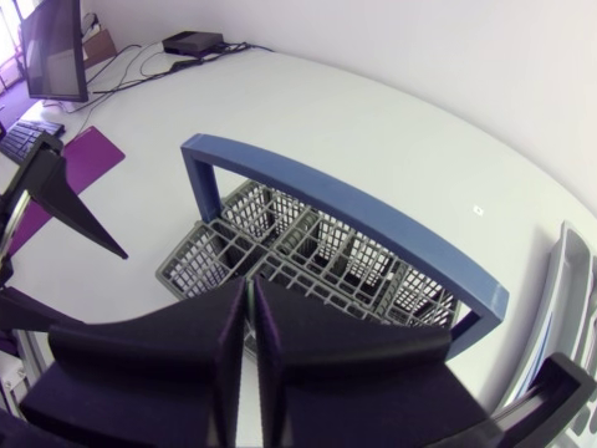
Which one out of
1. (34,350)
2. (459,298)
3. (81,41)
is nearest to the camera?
(459,298)

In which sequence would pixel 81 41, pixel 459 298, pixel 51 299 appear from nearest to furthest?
1. pixel 459 298
2. pixel 51 299
3. pixel 81 41

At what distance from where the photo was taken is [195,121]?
0.536 metres

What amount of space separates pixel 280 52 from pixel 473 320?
870 mm

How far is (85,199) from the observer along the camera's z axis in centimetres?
41.2

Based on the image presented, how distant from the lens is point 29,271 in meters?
0.317

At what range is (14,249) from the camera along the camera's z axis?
13.25 inches

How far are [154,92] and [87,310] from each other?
606 mm

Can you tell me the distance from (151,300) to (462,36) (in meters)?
0.730

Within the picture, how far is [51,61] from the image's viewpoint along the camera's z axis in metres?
0.508

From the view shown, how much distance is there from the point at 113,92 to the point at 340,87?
2.235ft

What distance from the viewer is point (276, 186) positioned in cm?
13.6

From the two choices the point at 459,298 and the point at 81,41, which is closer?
the point at 459,298

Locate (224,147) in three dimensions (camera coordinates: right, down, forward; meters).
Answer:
(-0.041, -0.044, 0.153)

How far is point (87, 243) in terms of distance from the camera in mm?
358

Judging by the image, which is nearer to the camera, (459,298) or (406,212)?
(459,298)

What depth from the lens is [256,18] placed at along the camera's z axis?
70.2 centimetres

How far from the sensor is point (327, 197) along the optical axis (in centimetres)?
12.4

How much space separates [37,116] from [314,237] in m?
1.149

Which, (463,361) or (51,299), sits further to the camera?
(51,299)

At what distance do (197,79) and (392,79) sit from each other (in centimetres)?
51.8

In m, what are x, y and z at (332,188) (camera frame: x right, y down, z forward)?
(0.016, -0.016, 0.127)

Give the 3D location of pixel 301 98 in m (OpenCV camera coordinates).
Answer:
(0.013, -0.270, 0.575)
